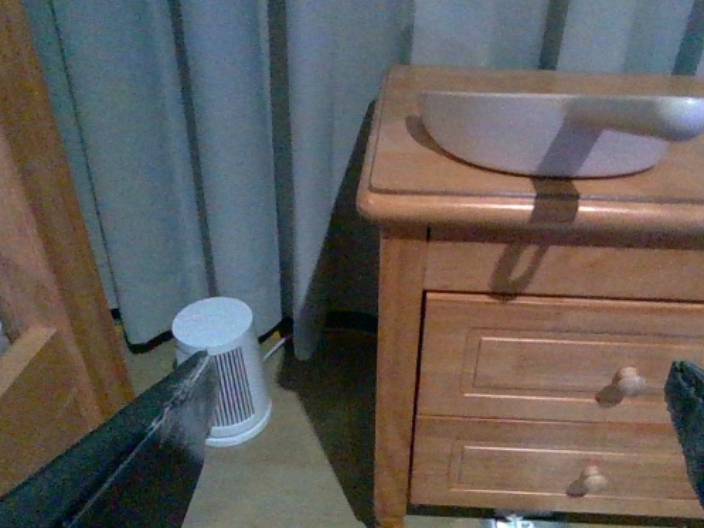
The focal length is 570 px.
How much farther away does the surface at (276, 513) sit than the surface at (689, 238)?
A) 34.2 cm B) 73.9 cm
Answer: A) 34.2 cm
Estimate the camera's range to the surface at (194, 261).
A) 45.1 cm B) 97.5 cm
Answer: B) 97.5 cm
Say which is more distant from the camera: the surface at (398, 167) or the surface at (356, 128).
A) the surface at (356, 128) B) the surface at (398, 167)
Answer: A) the surface at (356, 128)
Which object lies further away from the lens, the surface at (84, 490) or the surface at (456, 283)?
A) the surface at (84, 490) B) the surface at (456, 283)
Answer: B) the surface at (456, 283)
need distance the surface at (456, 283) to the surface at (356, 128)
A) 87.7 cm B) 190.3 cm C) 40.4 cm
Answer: C) 40.4 cm
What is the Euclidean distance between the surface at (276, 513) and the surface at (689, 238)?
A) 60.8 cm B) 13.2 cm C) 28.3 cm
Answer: A) 60.8 cm
